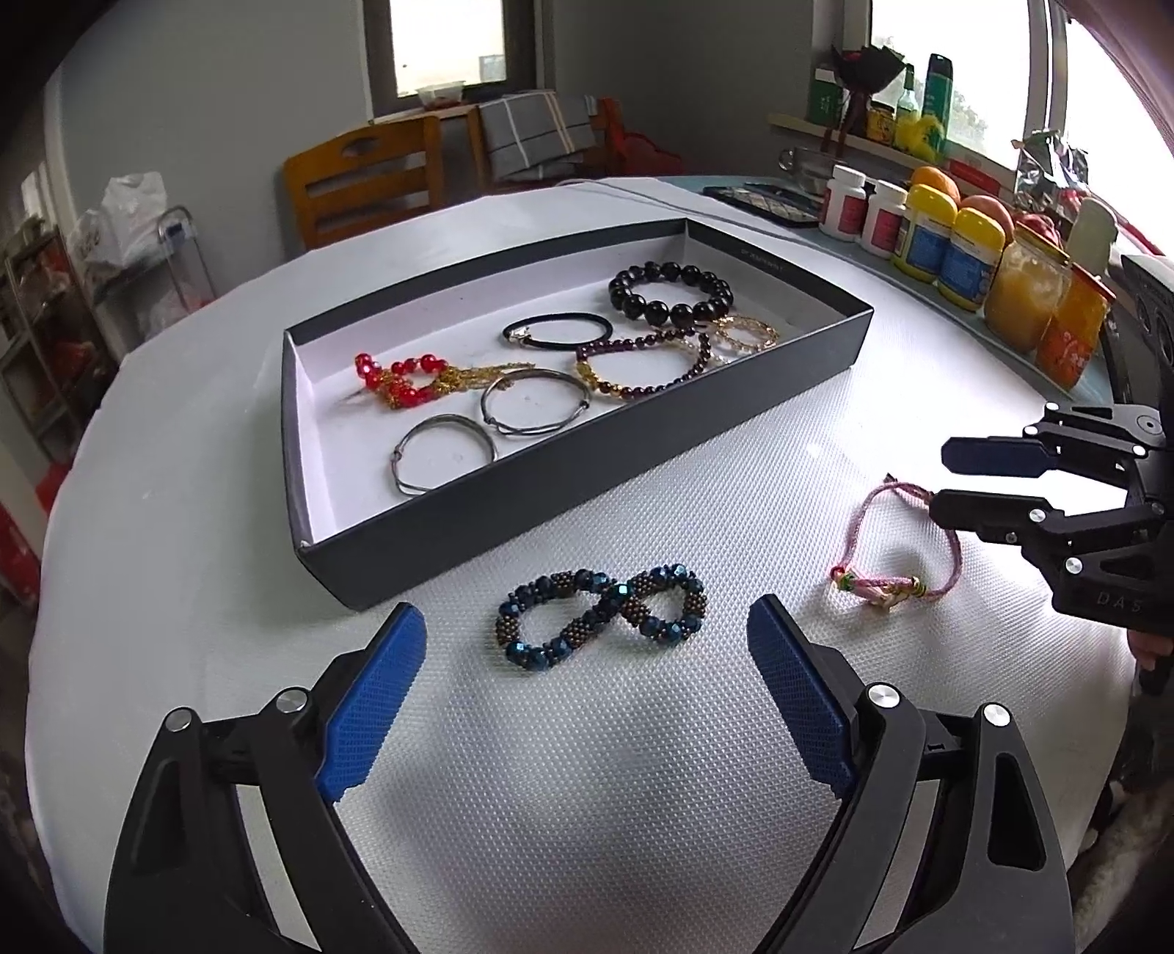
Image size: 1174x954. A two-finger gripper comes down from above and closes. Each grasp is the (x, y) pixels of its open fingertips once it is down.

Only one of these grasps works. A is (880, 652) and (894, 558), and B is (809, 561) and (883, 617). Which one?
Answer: A

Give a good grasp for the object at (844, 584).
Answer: [[864, 637], [875, 564]]

